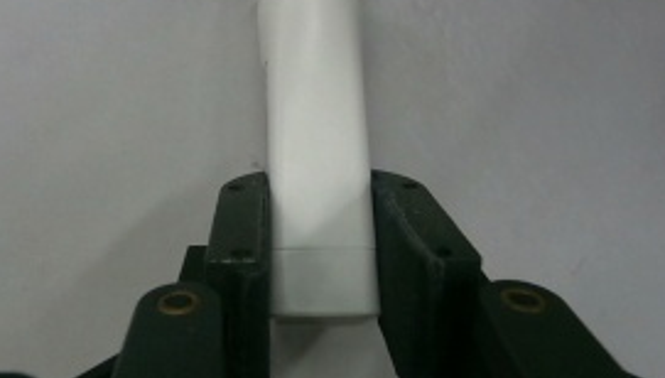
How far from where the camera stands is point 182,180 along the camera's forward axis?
121mm

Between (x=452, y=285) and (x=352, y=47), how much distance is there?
0.148ft

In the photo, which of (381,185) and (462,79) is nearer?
(381,185)

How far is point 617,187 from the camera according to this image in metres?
0.146

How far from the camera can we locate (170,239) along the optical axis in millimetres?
116

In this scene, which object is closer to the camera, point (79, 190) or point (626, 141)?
point (79, 190)

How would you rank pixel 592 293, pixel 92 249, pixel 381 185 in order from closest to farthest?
pixel 381 185 → pixel 92 249 → pixel 592 293

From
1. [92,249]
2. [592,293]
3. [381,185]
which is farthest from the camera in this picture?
[592,293]

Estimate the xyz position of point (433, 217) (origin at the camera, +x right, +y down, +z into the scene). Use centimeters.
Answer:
(1.5, 0.4, 8.2)

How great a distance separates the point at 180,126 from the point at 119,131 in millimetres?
15

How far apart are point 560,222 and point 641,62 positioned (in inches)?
2.42

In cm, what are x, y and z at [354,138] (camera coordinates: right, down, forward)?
(0.3, -0.8, 8.8)

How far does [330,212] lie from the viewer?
0.083 metres

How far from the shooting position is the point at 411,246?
0.077m

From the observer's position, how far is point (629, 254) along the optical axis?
13.9 centimetres

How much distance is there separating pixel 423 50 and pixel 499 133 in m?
0.031

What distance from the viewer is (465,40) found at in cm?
15.4

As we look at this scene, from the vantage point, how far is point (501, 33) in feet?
0.517

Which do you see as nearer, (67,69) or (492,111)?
(67,69)

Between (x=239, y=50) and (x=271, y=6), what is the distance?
44mm

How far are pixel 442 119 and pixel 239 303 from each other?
9.0cm

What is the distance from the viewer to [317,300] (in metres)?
0.080

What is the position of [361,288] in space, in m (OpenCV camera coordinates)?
(0.004, 0.015, 0.081)
